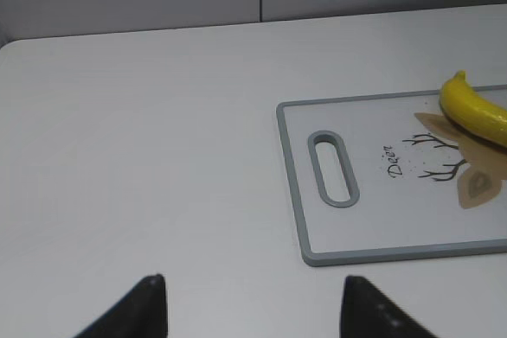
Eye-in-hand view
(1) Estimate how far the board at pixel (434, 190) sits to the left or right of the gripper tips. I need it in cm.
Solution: right 18.4
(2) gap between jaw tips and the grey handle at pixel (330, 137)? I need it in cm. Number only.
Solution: 38.4
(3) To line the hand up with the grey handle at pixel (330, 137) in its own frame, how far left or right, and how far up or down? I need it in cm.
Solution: right 9.2 / down 3.6
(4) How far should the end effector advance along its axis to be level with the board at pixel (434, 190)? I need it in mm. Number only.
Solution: 298
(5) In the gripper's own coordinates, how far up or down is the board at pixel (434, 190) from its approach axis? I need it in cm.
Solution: down 7.2
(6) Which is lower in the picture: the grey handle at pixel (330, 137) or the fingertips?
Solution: the fingertips
